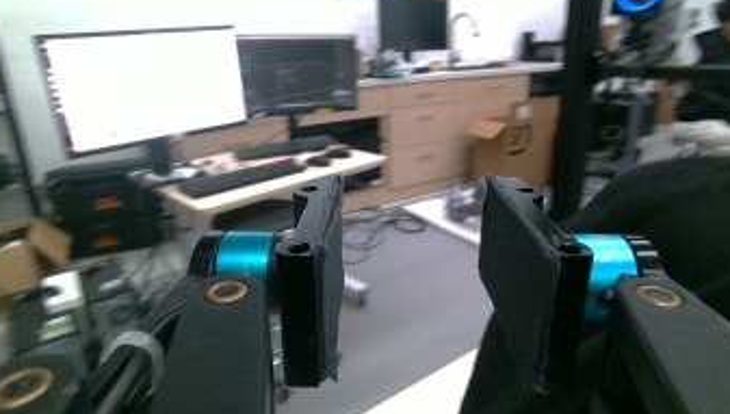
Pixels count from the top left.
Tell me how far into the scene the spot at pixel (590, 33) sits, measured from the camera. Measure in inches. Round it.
55 in
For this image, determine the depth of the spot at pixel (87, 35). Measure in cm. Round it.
139 cm
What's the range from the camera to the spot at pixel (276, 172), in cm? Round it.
168 cm
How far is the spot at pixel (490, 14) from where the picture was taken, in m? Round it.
3.79 m
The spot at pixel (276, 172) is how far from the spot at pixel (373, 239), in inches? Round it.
43 in
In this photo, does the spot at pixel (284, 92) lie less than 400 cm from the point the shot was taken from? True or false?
true
